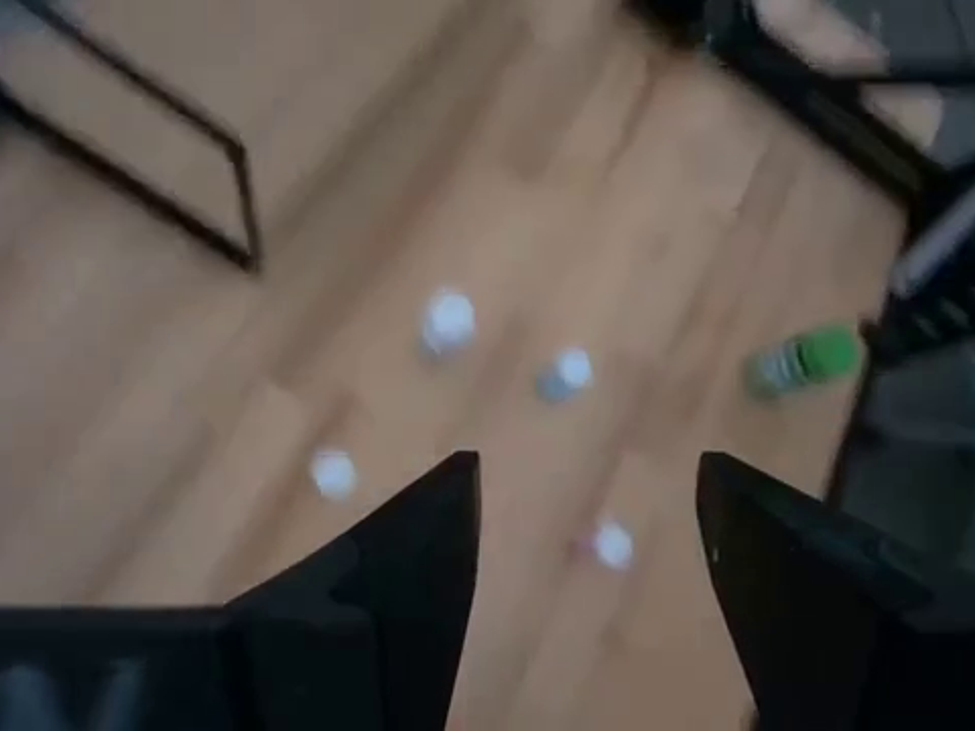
### Is the green bottle at pixel (813,358) more or less of a hazard to an arm working on the left side of the view than to one on the right?
Less

### Hit the green bottle at pixel (813,358) sideways toward the nearest side edge of the frame. Which way is that, left or right?
Right

